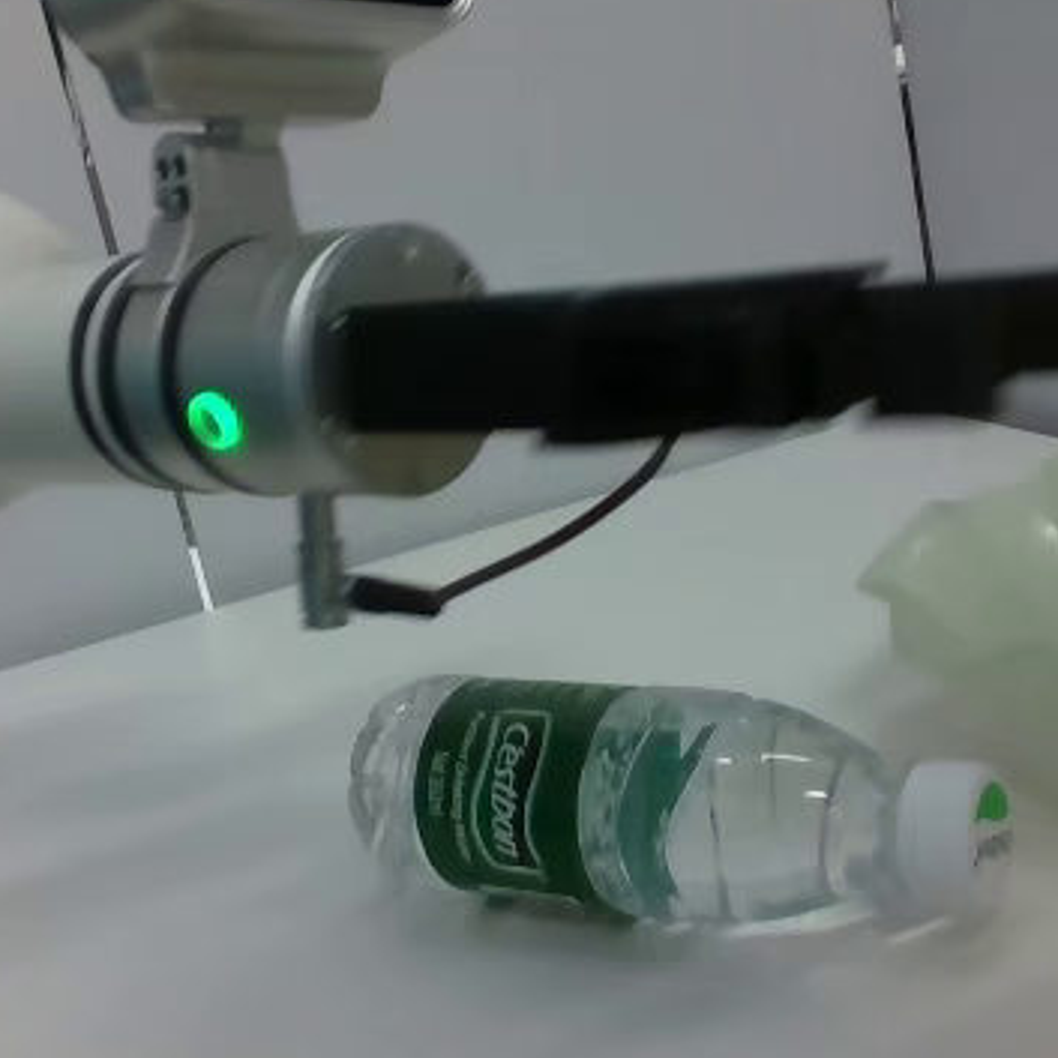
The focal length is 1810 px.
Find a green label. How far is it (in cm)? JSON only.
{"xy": [505, 747], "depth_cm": 47.4}
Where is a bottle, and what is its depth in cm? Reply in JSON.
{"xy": [672, 807], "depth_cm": 44.4}
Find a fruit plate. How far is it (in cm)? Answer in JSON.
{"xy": [1050, 591], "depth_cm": 57.6}
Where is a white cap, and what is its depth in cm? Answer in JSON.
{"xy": [951, 816], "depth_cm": 41.6}
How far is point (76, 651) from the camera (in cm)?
84.3
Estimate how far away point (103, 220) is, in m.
0.829
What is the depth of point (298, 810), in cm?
60.6
